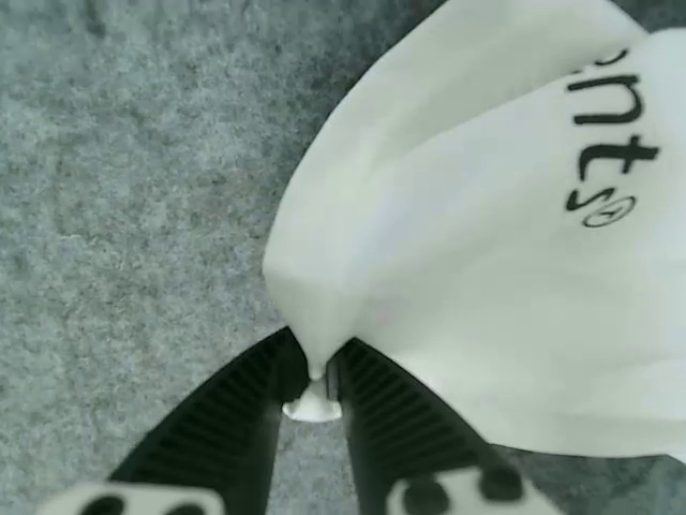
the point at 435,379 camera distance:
143 mm
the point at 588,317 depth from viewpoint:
138 mm
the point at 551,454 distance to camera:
162 mm
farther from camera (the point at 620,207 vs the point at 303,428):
the point at 303,428
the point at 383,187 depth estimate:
127 mm
